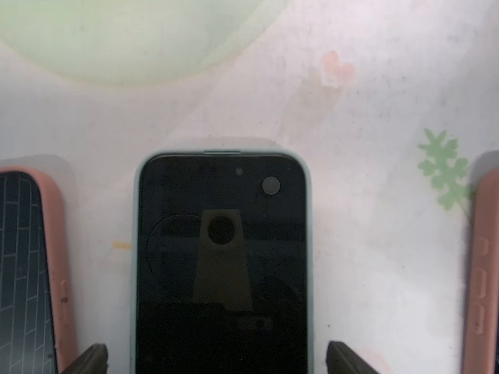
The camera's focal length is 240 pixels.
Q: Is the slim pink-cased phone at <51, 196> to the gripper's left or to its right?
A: Left
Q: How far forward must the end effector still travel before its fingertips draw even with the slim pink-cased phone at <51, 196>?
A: ~3.2 centimetres
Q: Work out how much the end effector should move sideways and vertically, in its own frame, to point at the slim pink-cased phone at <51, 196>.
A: Left by 7.0 centimetres, up by 4.7 centimetres
